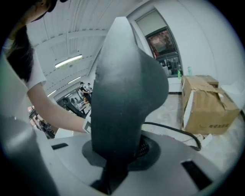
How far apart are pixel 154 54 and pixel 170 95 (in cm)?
131.2

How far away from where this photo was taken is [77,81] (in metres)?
4.258

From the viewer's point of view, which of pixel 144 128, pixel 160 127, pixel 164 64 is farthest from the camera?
pixel 164 64

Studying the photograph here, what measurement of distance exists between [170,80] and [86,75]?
612.2cm

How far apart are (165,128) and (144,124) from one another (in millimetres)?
384

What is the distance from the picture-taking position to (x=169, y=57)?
1.138 m

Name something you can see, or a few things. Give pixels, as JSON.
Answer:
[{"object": "black nozzle", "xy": [123, 86]}]

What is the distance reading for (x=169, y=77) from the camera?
1435mm

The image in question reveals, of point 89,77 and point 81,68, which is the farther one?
point 89,77

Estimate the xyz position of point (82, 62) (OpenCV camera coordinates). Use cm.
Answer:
(-229.0, -204.3, 253.1)

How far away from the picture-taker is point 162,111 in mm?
1074

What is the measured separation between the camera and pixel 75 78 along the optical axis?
3881mm

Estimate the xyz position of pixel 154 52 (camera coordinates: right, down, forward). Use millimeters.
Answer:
(930, -1384, 1346)

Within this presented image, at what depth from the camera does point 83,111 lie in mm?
1653

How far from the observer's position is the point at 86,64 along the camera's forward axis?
3.305 m

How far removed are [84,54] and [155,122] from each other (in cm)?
399.1

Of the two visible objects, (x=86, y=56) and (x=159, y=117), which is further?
(x=86, y=56)

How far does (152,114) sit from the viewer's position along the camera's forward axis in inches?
44.74
